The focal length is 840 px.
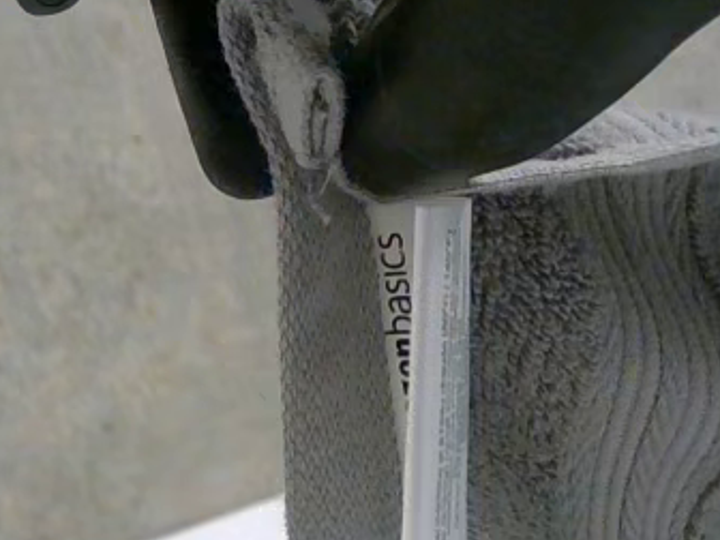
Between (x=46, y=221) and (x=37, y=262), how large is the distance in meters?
0.032

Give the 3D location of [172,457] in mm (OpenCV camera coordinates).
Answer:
(-153, 153, 679)

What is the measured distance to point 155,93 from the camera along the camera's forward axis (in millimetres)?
658

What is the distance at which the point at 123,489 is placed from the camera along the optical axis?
2.175 ft

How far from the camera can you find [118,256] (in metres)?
0.652

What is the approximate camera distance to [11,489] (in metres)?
0.625

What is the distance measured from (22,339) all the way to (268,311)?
7.88 inches

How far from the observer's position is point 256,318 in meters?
0.705

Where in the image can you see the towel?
(639, 433)

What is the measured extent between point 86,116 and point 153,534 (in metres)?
0.338

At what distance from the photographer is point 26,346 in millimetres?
625

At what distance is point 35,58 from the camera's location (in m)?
0.617

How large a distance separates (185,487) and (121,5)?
1.284 feet

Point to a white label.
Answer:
[421,412]

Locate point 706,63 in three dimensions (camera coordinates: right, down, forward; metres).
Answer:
(0.364, -0.219, 0.910)

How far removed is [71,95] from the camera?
63.0cm
